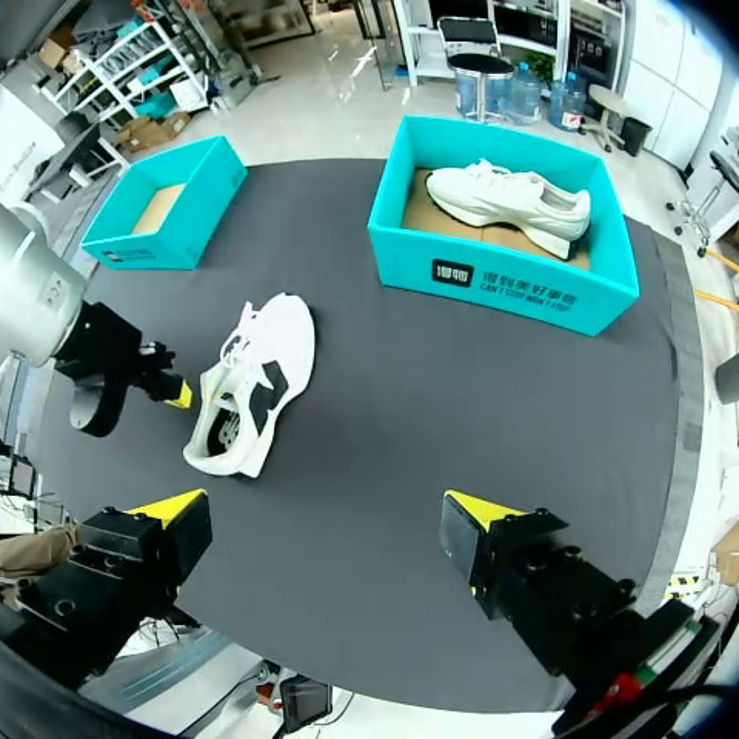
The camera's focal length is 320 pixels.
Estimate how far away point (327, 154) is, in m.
1.69
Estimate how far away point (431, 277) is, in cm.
42.8
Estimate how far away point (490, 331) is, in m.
0.43
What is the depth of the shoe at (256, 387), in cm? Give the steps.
Physical size: about 12.1 cm
Edge pixels: (214, 364), (287, 404)
Size in pixels = sqrt((287 - 214)^2 + (404 - 364)^2) = 83 px
Distance = focal length * physical size / size in pixels = 320 * 12.1 / 83 = 46.7 cm
